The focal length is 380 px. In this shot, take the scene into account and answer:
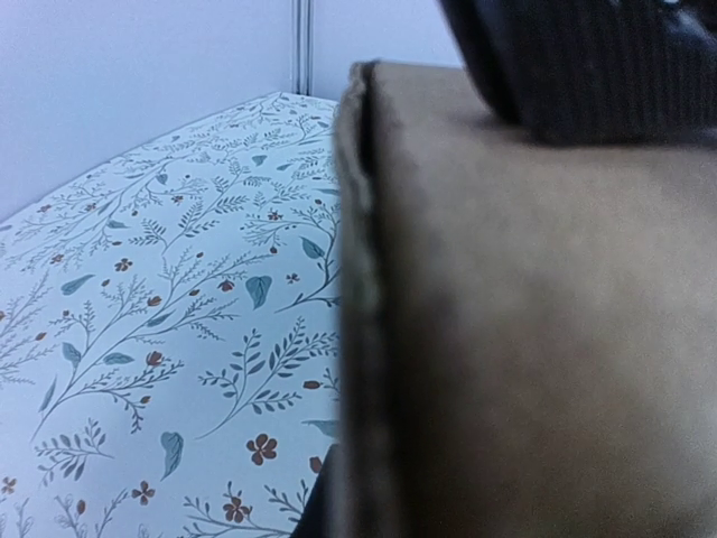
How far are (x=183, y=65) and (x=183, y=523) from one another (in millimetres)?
577

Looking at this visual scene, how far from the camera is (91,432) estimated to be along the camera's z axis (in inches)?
6.62

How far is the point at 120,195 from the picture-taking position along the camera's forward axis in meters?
0.37

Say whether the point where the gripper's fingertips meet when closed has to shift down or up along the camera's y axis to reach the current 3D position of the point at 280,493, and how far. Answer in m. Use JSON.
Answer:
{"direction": "down", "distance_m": 0.059}

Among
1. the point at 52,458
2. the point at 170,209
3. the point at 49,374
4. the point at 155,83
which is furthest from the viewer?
the point at 155,83

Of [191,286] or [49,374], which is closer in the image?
[49,374]

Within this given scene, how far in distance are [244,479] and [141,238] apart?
239 millimetres

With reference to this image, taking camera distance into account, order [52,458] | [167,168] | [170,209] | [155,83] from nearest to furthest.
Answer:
1. [52,458]
2. [170,209]
3. [167,168]
4. [155,83]

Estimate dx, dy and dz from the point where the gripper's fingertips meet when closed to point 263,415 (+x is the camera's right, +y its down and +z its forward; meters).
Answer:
(-0.050, 0.030, 0.101)

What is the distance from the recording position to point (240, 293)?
26.5 centimetres

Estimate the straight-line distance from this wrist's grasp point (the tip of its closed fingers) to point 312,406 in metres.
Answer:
0.11

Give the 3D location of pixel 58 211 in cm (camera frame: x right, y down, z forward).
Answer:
(-33.4, -5.9, 33.9)

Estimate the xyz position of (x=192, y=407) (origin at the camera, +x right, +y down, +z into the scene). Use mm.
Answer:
(-92, 81, 192)

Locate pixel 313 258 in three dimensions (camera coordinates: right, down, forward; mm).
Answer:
(-33, -4, 300)

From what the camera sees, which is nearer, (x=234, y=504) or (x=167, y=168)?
(x=234, y=504)

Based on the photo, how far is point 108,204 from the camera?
0.35 m

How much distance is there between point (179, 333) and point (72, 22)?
41.2 cm

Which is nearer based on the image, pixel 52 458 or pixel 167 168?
pixel 52 458

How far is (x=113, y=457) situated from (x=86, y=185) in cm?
36.2

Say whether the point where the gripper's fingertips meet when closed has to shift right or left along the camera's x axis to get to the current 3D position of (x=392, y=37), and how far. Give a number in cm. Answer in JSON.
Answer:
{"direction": "right", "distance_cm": 6.6}

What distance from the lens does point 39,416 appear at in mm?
167

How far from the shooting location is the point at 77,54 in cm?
33.6

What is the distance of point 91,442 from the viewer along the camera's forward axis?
0.536 ft

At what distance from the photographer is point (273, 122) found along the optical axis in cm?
54.8

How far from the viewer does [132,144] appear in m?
0.47

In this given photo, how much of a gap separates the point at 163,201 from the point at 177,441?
0.869ft

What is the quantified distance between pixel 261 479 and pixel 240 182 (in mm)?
310
